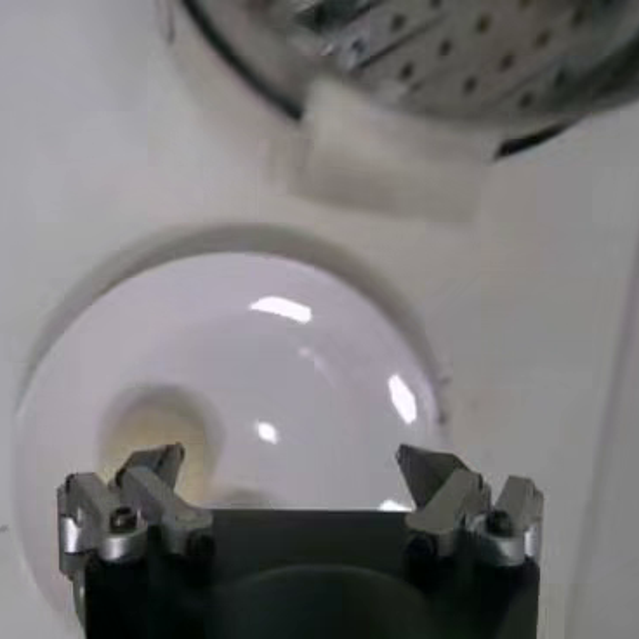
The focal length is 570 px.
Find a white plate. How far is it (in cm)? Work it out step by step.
Pixel: (233, 356)
Edge pixels: (14, 472), (409, 345)
Size in the image = sqrt((409 - 14)^2 + (472 - 345)^2) = 415 px
True size ≈ 29.3 cm
Depth = focal length * true size / size in the image = 570 * 29.3 / 415 = 40.2 cm
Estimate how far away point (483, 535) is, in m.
0.149
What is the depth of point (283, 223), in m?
0.420
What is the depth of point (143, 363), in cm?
40.3
